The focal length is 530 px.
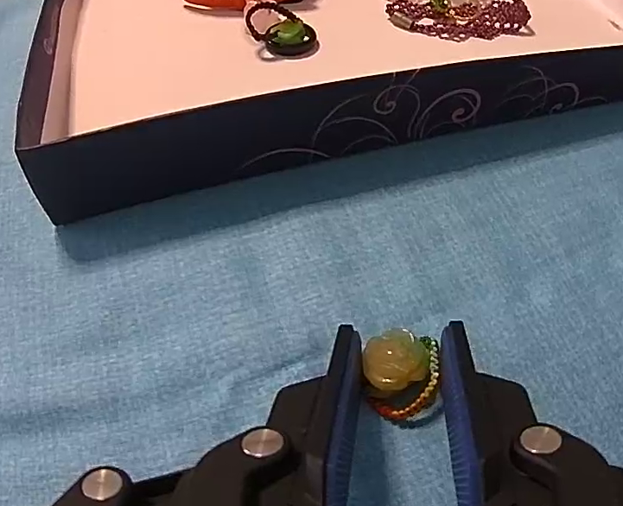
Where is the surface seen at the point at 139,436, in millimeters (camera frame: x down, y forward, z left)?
(45, 120, 43)

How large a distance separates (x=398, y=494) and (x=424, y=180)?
0.100m

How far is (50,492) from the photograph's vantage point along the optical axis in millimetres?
110

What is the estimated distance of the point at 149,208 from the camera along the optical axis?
0.164 meters

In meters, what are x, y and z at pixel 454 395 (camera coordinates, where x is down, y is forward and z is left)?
(0.027, 0.096, -0.026)

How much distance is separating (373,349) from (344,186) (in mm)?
62

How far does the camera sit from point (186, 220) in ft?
0.527

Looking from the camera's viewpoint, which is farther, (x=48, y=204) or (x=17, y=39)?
(x=17, y=39)

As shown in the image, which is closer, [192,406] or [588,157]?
[192,406]

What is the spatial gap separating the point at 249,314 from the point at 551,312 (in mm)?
84

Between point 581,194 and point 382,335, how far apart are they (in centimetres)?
9.3

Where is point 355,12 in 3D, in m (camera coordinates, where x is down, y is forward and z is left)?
(-0.114, 0.235, -0.019)

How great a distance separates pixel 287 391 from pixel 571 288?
9.2 cm

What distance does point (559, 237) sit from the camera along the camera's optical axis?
15.5cm

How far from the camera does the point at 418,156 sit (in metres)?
0.177

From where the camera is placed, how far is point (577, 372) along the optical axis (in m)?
0.128

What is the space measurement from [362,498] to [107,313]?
0.083 m

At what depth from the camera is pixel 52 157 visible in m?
0.138

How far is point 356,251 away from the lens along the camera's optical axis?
15.3 cm

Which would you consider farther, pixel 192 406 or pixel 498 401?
pixel 192 406

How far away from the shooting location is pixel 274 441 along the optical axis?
0.084 metres

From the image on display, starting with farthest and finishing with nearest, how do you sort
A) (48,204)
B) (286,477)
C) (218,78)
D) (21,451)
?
1. (218,78)
2. (48,204)
3. (21,451)
4. (286,477)

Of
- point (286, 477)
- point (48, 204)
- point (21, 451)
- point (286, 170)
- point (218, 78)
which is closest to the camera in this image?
point (286, 477)
